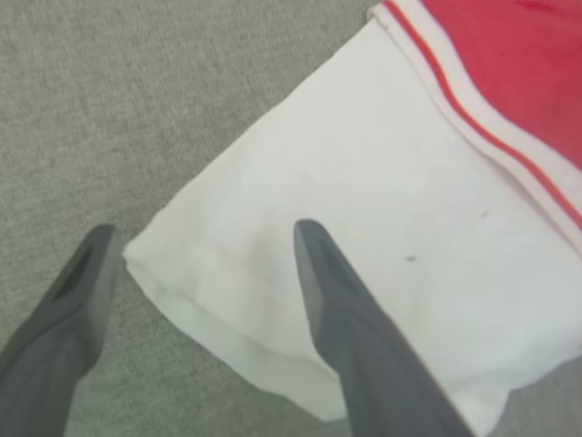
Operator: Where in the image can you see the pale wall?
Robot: can't see any pale wall
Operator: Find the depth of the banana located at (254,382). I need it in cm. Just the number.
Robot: can't see any banana
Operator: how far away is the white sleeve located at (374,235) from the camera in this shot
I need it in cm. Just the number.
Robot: 14.9
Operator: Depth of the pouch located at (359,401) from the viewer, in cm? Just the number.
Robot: not in view
